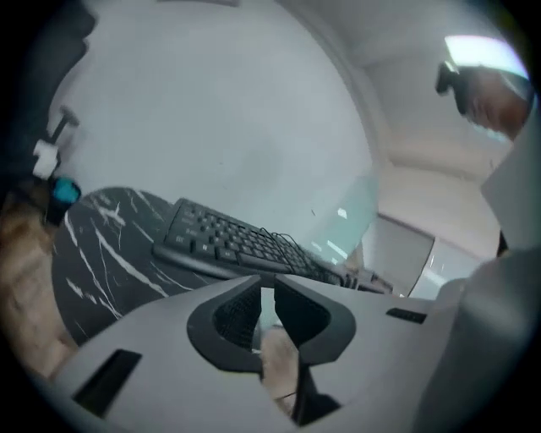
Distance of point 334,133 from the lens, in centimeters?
93.0 cm.
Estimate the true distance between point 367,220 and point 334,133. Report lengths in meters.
1.275 m.
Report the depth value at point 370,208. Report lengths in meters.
1.486 m.
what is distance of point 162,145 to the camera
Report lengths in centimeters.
53.0 cm.
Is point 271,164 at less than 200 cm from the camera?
Yes.
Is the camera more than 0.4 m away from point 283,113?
Yes.
